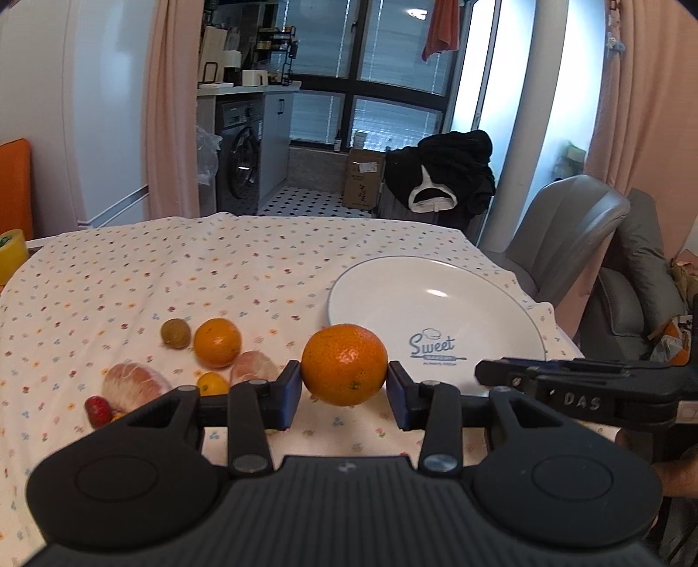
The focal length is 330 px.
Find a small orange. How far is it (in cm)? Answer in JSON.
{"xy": [345, 359], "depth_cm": 13.9}
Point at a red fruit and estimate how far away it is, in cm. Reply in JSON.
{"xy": [98, 408], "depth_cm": 16.8}
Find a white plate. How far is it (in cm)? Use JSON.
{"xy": [439, 317], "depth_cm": 32.9}
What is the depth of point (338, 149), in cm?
257.4
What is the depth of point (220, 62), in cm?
129.9
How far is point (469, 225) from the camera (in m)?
1.271
